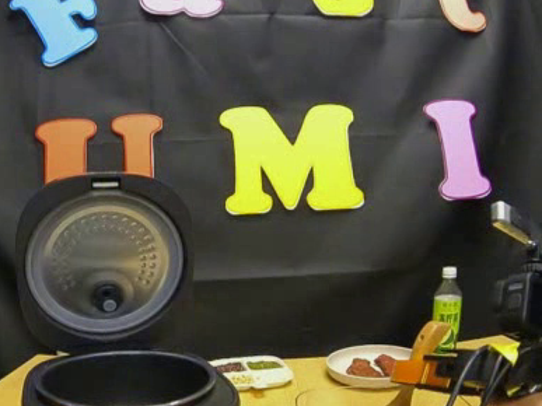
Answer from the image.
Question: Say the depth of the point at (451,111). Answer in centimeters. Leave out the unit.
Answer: 109.7

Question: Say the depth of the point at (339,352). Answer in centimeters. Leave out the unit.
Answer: 84.8

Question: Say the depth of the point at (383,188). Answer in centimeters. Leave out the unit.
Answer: 107.3

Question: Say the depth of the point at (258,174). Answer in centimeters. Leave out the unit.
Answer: 104.3

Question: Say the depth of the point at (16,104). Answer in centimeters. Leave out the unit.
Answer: 96.5

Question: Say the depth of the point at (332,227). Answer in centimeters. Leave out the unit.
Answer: 104.3

